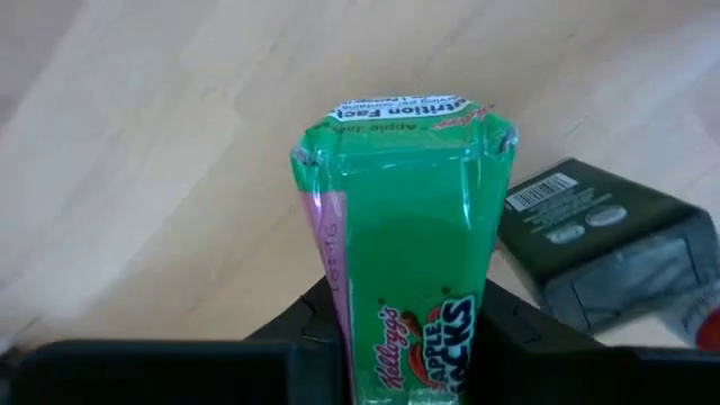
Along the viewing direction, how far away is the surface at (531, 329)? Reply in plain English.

About 6.3 cm.

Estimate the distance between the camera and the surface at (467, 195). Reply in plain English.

The depth is 5.9 cm.

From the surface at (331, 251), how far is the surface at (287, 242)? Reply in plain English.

approx 15.3 cm

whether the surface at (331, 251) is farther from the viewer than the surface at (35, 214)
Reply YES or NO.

NO

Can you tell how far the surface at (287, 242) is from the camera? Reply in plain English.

21.2 cm or so.

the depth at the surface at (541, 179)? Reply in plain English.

The camera is 18.3 cm from the surface at (541, 179).

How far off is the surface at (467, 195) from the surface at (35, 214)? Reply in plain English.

~26.1 cm

